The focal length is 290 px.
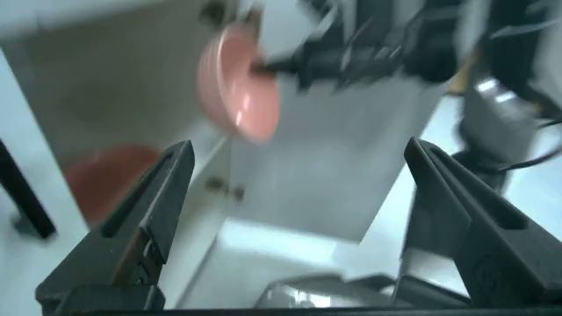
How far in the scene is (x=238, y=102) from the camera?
44.4 cm

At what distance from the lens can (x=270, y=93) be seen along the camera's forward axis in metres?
0.463

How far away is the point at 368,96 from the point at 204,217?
1.747 ft

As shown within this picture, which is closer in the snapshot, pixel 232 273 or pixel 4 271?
pixel 4 271

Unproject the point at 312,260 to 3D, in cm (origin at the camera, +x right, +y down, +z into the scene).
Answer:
(9.8, 31.6, 92.8)

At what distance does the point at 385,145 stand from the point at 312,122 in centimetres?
17.0

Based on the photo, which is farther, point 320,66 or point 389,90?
point 389,90

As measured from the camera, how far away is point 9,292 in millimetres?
214

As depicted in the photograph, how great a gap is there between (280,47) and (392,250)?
0.828 metres

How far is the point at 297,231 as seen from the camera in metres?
0.840

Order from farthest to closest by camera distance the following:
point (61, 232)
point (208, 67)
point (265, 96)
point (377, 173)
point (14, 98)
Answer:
point (377, 173), point (265, 96), point (208, 67), point (61, 232), point (14, 98)

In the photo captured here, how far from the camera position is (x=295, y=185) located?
28.77 inches

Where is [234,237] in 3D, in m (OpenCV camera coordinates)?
(-0.151, 0.243, 0.930)

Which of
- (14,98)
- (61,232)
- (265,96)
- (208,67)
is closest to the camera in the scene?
(14,98)

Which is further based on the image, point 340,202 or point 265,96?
point 340,202

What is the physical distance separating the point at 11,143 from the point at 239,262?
0.756 metres

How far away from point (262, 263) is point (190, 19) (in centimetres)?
68.2

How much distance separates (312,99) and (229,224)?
22.01 inches

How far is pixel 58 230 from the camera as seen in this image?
242 millimetres

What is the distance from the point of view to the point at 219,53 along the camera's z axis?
0.353 meters

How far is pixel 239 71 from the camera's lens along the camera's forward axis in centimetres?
44.0

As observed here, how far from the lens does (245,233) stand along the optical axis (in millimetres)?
950

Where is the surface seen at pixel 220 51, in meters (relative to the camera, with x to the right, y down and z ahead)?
(-0.080, -0.146, 0.380)
